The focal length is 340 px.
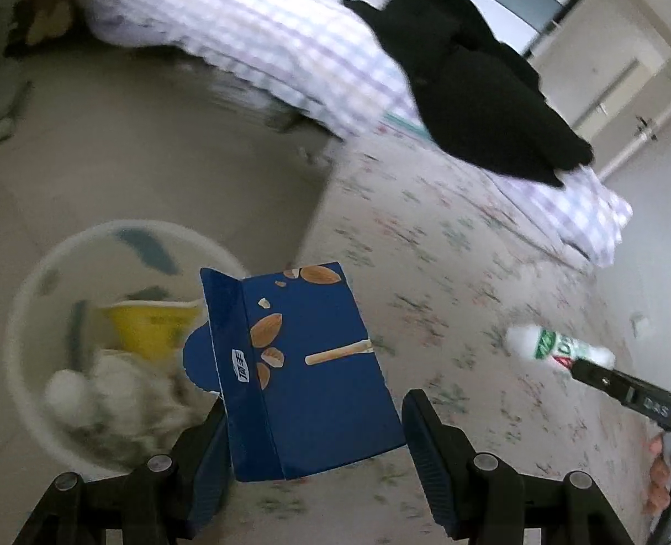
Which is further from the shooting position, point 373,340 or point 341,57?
point 341,57

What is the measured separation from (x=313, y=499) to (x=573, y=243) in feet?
1.585

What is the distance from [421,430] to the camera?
0.280 ft

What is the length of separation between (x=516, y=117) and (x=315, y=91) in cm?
31.2

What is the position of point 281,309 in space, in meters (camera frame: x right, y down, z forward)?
(-0.019, 0.013, 0.122)

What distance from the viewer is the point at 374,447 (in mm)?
96

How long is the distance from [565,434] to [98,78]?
1287 mm

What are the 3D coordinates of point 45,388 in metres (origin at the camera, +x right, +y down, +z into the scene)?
(-0.190, 0.069, 0.151)

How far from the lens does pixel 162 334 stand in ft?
0.734

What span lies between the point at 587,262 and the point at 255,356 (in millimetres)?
546

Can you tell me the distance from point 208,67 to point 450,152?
2.521 ft

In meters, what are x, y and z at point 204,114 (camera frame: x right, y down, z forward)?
(-0.337, -0.423, 0.779)

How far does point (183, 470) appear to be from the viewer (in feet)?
0.212

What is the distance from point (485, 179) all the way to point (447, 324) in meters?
0.248

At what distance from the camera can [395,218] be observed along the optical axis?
33.1 centimetres

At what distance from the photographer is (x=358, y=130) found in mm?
511

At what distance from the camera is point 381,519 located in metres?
0.162

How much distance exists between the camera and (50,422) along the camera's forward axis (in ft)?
0.429

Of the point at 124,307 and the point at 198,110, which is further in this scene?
the point at 198,110

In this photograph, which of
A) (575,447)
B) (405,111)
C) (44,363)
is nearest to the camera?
(44,363)

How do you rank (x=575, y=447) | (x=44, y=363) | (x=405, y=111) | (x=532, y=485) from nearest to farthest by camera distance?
(x=532, y=485)
(x=44, y=363)
(x=575, y=447)
(x=405, y=111)

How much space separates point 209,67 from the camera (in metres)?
0.789

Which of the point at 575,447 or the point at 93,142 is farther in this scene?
the point at 93,142
